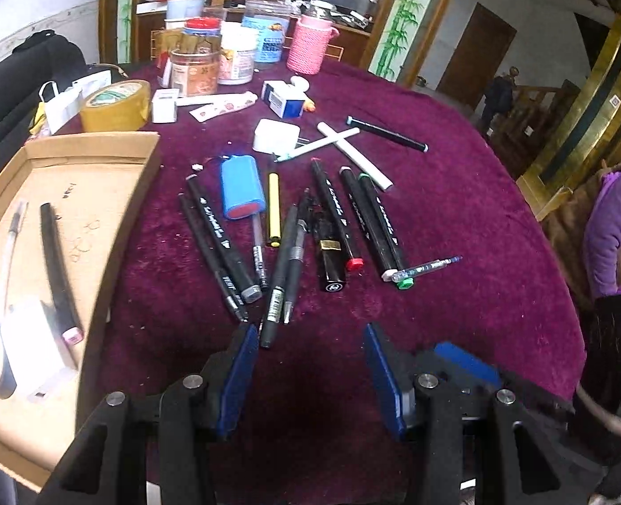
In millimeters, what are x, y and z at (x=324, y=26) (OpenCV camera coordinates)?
(31, -484, 439)

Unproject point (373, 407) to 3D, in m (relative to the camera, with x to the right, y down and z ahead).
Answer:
(0.045, 0.110, 0.169)

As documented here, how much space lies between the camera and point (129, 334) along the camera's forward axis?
0.154 m

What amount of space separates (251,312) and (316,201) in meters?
0.138

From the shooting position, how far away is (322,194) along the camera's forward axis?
0.903 ft

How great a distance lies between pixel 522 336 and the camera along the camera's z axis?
0.242 m

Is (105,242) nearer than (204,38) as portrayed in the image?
Yes

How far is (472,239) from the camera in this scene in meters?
0.316

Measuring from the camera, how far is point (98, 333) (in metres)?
0.128

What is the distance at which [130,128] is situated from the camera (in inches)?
10.98

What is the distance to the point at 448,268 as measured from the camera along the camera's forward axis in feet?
0.892

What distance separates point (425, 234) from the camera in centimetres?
29.4

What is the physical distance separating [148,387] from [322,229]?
7.22 inches

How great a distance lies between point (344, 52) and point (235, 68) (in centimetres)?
95.8

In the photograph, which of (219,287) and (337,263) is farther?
(337,263)

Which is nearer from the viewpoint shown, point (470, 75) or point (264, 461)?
point (264, 461)

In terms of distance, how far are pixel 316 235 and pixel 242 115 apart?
24.1 cm

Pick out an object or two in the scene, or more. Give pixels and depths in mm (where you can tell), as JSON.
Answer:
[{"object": "white adapter", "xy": [277, 137], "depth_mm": 299}, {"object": "black sofa", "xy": [8, 95]}, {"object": "cardboard tray", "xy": [102, 214], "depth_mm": 191}, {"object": "blue battery pack", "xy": [240, 189], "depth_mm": 229}, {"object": "pink cup", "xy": [310, 48], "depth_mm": 477}, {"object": "black marker", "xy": [59, 268]}]
